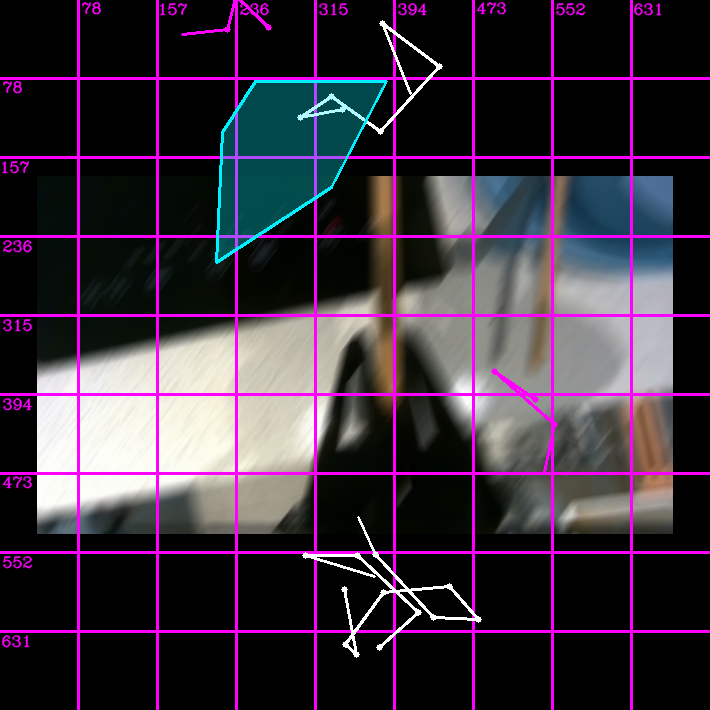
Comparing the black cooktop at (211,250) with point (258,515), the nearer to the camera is the black cooktop at (211,250).
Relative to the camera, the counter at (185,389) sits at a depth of 22.5 cm.
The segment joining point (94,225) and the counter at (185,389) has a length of 14.0 cm.
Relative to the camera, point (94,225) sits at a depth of 23.5 cm.
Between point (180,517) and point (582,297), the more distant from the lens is point (180,517).
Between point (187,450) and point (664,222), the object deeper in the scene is point (187,450).
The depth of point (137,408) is 22.9 cm.
